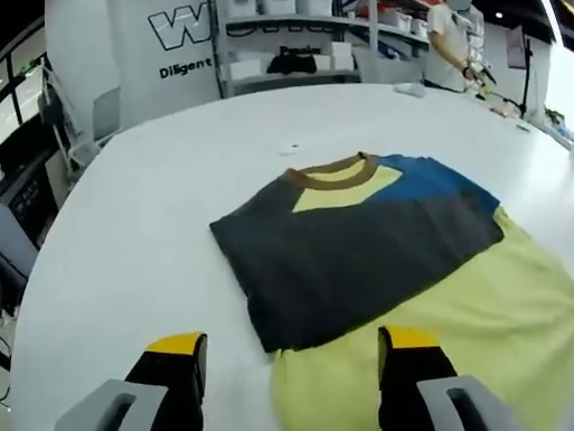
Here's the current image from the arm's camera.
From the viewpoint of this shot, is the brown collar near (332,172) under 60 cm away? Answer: yes
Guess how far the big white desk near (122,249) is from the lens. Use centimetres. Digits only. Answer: 22.4
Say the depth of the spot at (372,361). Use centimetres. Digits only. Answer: 12.5
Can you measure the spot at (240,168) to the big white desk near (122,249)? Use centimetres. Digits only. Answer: 19.7
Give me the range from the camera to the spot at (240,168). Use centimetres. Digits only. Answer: 33.8
